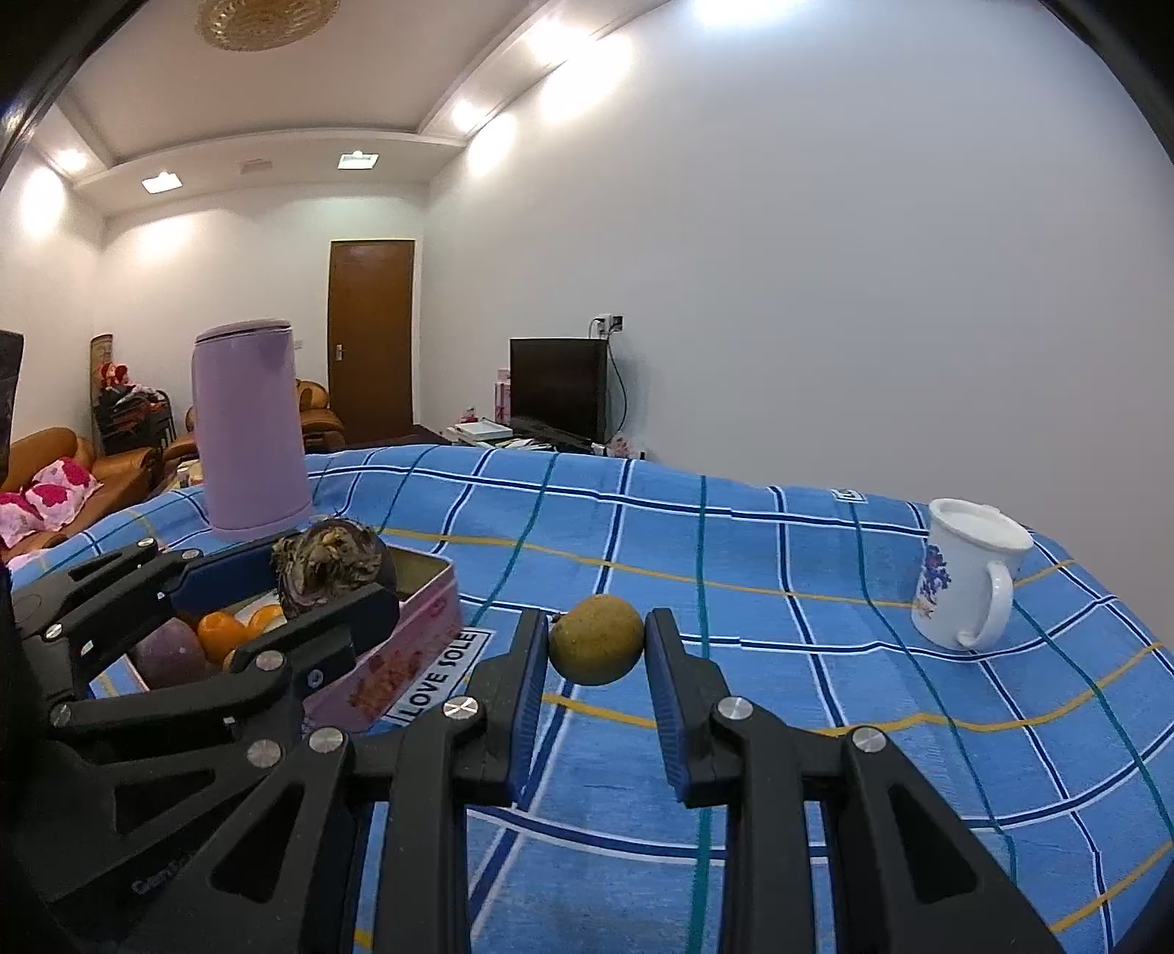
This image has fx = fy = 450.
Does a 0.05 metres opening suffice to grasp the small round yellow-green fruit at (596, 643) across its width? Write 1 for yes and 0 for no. 1
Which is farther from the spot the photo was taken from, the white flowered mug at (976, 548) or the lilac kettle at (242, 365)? lilac kettle
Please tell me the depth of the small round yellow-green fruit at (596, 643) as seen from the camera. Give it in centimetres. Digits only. 11.2
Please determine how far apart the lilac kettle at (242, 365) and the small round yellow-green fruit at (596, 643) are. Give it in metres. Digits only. 0.453
